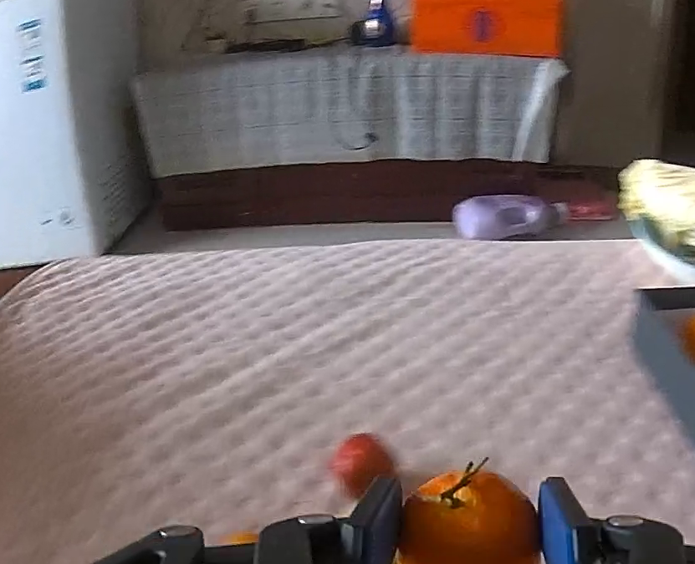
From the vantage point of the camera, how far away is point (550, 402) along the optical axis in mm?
341

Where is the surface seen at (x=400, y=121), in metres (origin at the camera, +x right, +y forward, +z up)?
(0.139, 1.742, 0.459)

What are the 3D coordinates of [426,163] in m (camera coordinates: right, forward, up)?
(0.222, 1.780, 0.346)

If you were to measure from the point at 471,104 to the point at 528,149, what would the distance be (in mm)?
214

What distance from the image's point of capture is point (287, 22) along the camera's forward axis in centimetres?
203.8

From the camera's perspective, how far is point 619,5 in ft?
6.086

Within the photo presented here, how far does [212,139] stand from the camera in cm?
182.6

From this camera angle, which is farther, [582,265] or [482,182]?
[482,182]

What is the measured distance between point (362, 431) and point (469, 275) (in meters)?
0.202

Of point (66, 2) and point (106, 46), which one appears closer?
point (66, 2)

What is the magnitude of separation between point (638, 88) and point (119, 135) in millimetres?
1765

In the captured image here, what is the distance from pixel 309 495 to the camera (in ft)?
0.963

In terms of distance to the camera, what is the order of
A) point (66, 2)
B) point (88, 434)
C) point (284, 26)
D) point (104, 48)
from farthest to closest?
point (284, 26)
point (104, 48)
point (66, 2)
point (88, 434)

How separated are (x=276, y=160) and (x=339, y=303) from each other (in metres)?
1.438

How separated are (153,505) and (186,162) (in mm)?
1699

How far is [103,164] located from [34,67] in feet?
1.278

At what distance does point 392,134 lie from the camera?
1.760 metres

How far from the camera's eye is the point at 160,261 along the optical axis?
1.847 ft

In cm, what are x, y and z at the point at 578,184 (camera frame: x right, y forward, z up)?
(76.3, 198.3, 34.2)

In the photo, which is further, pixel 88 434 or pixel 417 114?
pixel 417 114

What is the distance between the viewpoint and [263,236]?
1.867m

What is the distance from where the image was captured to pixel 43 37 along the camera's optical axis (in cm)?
147.5

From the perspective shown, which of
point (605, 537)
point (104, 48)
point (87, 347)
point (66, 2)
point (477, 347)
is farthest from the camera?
point (104, 48)
